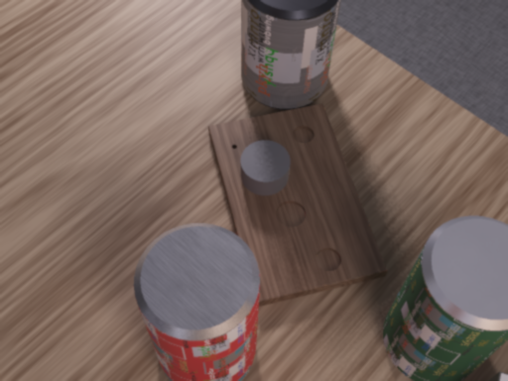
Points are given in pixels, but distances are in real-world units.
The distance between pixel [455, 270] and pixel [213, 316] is 13 cm.
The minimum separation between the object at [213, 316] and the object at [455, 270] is 9 cm.
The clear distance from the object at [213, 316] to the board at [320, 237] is 1 cm.
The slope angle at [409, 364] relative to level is 90°.
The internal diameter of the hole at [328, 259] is 2 cm.
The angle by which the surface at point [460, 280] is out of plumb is 90°.
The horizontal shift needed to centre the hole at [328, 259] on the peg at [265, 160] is 8 cm.
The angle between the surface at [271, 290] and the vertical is 90°.
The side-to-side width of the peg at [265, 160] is 4 cm.
